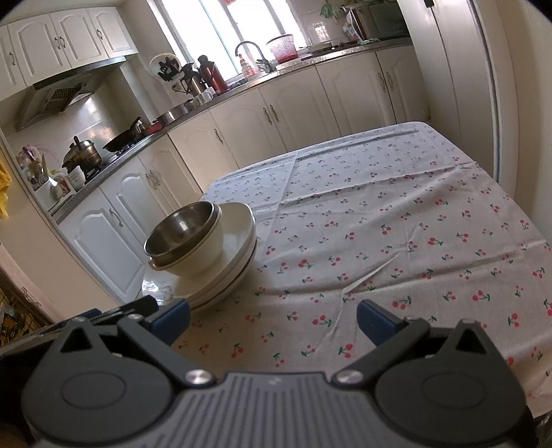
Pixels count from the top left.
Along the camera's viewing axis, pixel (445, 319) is 15.6 cm out.
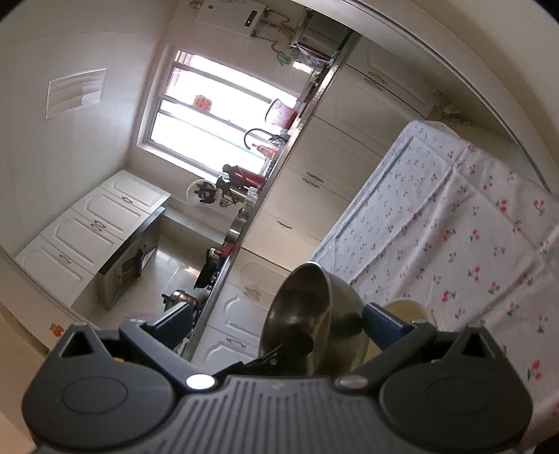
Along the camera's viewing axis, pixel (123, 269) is 156.5 cm out.
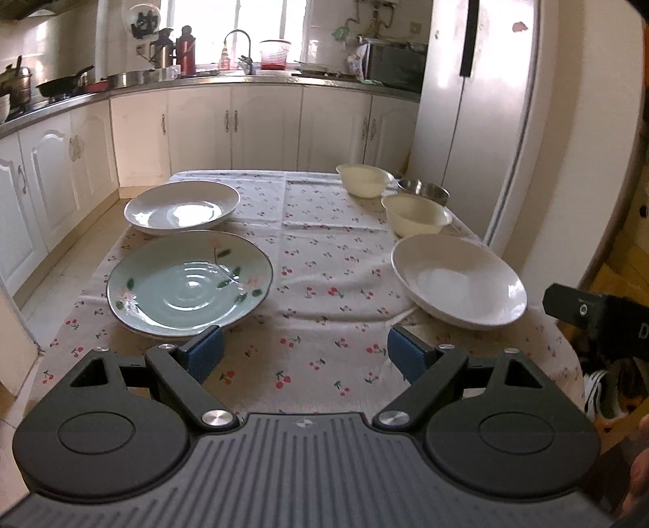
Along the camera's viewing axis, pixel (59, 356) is 22.2 cm out.
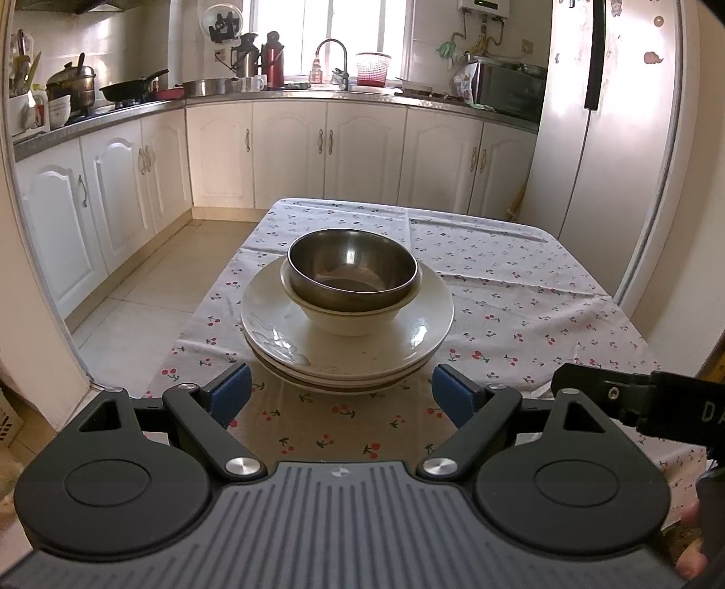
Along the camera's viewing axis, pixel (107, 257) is 115.1 cm out.
